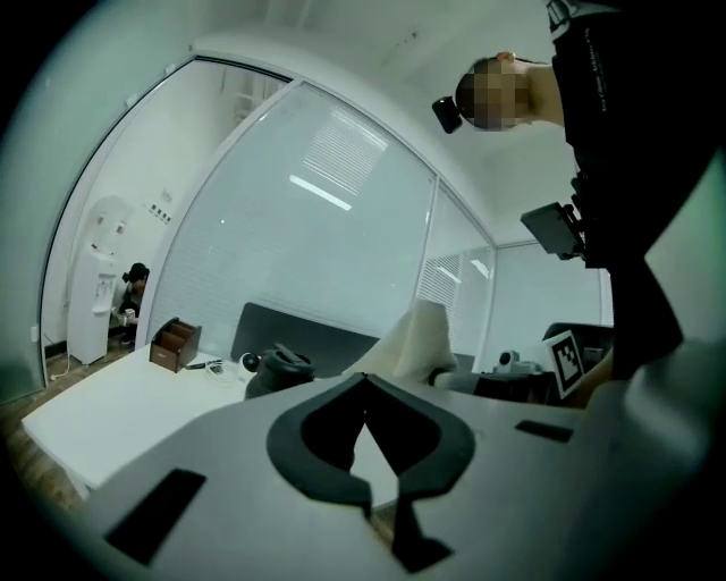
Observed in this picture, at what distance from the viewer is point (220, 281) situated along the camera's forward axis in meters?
0.556

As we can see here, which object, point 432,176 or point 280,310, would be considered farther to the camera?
point 432,176

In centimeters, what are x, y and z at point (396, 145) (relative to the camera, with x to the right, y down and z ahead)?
(23.7, -105.1, 101.2)

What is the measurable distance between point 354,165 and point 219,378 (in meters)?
1.153

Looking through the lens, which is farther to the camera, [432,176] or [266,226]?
[432,176]

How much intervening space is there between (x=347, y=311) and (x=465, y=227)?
1.367 meters

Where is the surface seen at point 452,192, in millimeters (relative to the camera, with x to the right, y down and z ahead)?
(797, -889, 1322)

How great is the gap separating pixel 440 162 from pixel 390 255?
115.9 cm

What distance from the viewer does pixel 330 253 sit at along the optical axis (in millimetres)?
782

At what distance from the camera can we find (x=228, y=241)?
56.8 centimetres

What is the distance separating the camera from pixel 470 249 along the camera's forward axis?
1423 millimetres

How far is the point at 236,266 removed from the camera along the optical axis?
1.926ft

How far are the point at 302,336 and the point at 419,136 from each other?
1751 millimetres

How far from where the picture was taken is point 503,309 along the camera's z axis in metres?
1.520

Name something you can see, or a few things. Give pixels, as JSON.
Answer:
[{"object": "kettle", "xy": [278, 367]}]

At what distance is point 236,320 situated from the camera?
583 mm

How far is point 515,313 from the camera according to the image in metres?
1.395

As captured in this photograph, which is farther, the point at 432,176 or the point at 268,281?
the point at 432,176
